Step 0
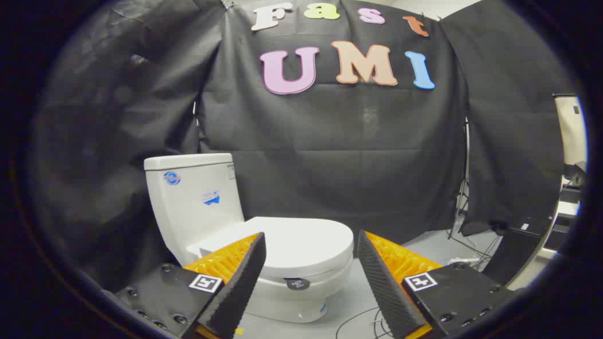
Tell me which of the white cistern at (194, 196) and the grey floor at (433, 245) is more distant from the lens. The grey floor.
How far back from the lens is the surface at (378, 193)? 88.2 cm.
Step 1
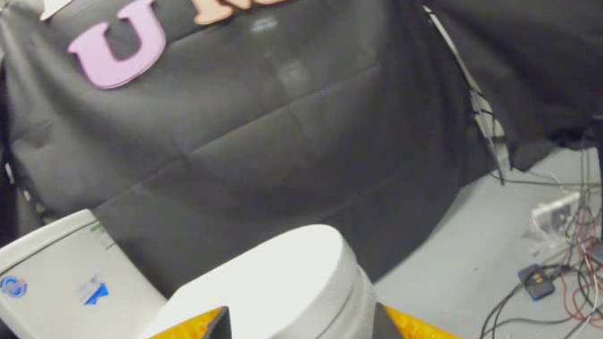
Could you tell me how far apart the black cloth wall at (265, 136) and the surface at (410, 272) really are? 64.5 cm.
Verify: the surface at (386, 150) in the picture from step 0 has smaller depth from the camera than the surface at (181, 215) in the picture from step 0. No.
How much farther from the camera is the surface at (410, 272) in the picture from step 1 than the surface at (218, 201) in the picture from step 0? 19.5 cm.
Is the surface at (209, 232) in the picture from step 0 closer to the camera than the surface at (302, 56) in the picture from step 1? Yes.
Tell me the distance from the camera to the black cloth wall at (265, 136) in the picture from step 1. 79.3 cm.
